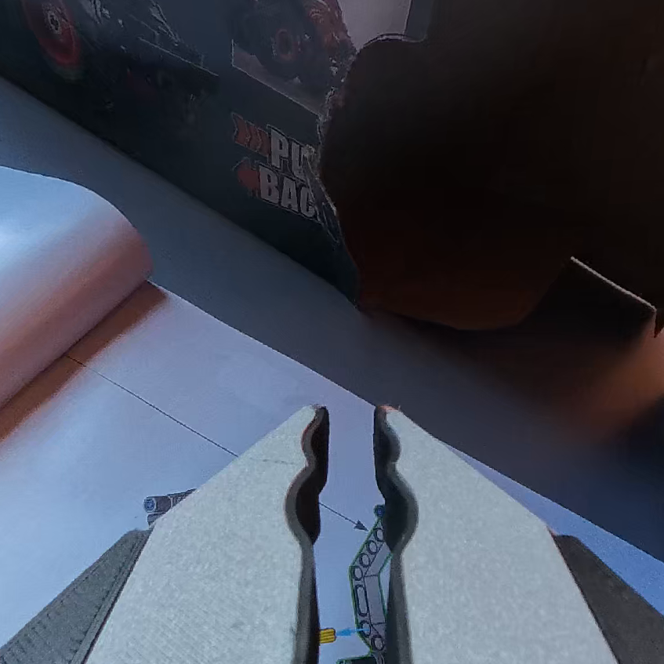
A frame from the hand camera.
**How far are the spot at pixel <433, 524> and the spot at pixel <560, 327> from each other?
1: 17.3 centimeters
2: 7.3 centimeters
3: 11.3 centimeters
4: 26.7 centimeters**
1

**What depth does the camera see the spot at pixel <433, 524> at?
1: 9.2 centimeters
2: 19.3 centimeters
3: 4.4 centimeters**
1

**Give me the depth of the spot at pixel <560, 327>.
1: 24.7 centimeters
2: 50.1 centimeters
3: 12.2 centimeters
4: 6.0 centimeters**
1

